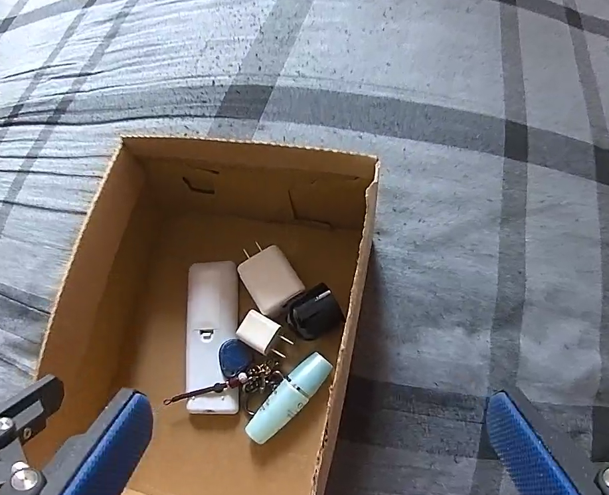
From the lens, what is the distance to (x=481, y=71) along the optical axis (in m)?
0.432

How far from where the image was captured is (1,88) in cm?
56.1

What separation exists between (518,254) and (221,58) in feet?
1.380

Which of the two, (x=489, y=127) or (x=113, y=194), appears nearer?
(x=113, y=194)

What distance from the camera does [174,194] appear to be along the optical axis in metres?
0.378

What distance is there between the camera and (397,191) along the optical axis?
1.260 ft

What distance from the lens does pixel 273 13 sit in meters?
0.509

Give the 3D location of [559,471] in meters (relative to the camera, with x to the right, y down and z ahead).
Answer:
(0.058, 0.051, 0.070)

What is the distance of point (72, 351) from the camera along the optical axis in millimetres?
279

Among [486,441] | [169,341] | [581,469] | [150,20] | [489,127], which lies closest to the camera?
[581,469]

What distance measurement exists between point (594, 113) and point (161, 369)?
56.4cm

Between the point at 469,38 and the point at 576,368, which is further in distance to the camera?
the point at 469,38

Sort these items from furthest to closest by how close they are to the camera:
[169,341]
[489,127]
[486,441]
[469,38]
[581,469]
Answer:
[469,38] > [489,127] > [169,341] > [486,441] > [581,469]

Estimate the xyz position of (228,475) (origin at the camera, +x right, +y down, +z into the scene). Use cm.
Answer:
(-6.6, 18.9, 30.0)

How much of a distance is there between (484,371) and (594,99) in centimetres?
38.1

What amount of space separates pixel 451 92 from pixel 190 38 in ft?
1.185

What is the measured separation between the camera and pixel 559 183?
36.6cm

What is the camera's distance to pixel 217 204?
380 mm

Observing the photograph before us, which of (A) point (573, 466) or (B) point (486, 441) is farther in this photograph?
(B) point (486, 441)

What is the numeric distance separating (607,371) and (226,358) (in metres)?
0.344

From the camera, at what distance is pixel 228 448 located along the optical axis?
309 mm

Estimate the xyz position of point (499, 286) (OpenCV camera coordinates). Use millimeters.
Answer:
(174, 33, 336)

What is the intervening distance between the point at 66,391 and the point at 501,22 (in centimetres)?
66.1
